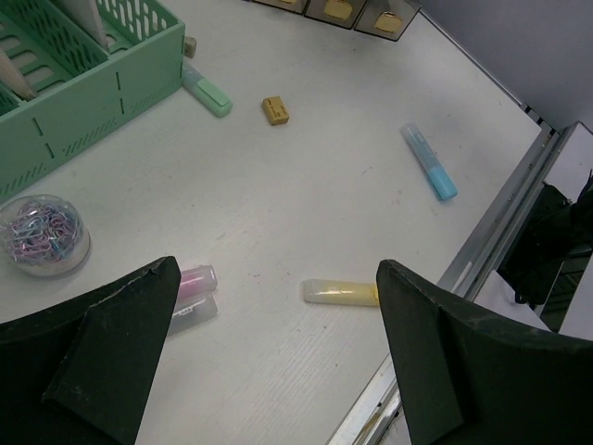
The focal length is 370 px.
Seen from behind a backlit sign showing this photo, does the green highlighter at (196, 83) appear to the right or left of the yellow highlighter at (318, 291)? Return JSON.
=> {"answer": "right"}
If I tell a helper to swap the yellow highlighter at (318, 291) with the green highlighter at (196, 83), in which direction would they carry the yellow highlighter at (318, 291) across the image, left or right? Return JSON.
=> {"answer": "left"}
